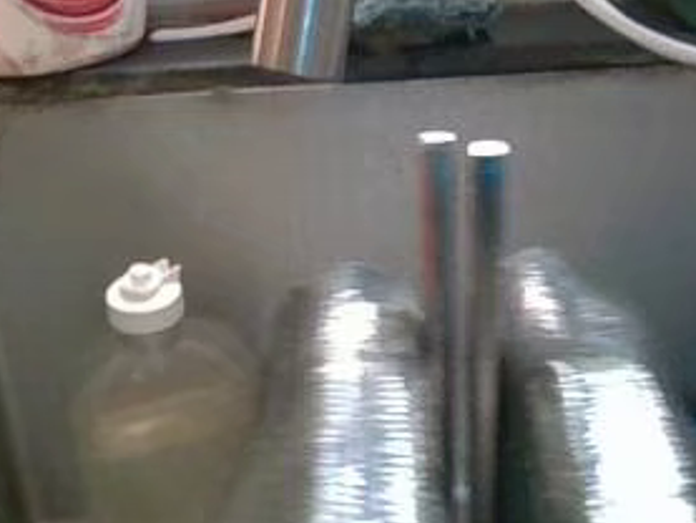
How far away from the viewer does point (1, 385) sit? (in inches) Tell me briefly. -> The camera sees point (1, 385) at a depth of 18 inches.
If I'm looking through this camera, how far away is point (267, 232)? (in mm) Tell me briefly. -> Seen from the camera, point (267, 232) lies at a depth of 432 millimeters.
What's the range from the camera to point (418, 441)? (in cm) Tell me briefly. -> The range from the camera to point (418, 441) is 7 centimeters.
